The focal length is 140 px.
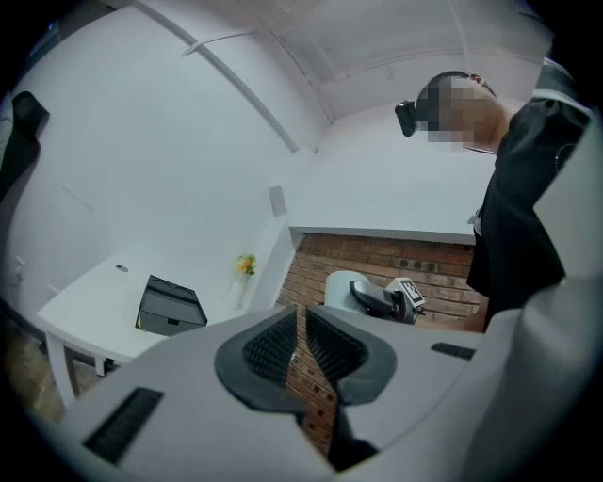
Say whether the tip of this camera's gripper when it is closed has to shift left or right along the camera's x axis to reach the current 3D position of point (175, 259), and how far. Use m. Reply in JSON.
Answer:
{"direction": "left", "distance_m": 0.684}

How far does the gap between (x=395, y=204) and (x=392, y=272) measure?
0.341 metres

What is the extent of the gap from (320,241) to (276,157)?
0.762 metres

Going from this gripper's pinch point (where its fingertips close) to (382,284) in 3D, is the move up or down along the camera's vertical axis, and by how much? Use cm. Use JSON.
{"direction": "down", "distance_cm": 16.7}

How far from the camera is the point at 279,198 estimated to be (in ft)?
3.260

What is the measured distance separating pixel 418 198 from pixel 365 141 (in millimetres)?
740

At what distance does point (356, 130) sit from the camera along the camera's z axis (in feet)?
3.706

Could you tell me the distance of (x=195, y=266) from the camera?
2.304ft

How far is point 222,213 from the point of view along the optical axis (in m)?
0.806

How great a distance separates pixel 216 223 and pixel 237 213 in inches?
6.21

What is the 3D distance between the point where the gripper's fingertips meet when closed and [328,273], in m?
0.760

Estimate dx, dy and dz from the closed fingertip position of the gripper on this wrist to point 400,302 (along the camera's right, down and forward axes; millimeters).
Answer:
(173, 60, 106)

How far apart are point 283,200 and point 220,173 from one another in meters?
0.449

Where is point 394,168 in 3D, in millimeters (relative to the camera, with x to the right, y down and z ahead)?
(563, -433, 718)

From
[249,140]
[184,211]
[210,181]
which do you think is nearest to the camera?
[184,211]

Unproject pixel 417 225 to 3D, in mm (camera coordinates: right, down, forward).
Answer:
(517, -66, 526)

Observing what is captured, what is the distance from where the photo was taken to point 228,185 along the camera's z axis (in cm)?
81.1

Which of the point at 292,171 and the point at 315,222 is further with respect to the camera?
the point at 292,171

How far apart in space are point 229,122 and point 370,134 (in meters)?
1.120

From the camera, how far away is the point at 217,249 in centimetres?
79.8

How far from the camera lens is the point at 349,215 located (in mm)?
766

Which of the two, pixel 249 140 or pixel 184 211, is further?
pixel 249 140

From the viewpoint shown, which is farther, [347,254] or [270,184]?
[270,184]

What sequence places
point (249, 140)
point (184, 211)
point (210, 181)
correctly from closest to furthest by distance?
1. point (184, 211)
2. point (210, 181)
3. point (249, 140)

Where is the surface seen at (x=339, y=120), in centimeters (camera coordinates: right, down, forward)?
(48.1, -149.4, 143.7)

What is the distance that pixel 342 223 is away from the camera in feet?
2.512

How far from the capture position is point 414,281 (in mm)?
549
